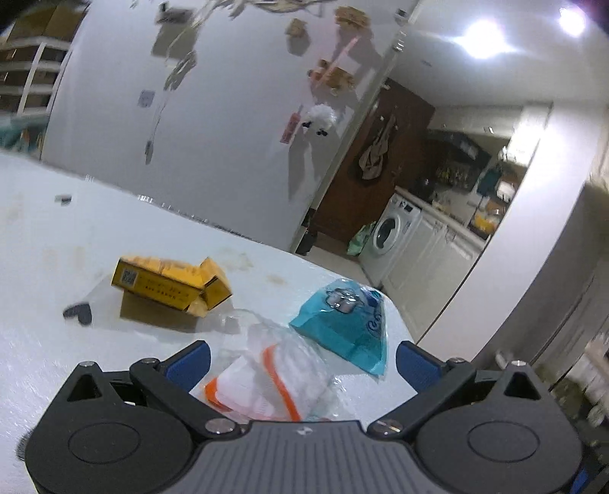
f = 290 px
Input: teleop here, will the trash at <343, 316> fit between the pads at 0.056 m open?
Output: Nope
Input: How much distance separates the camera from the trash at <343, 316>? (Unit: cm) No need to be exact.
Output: 28 cm
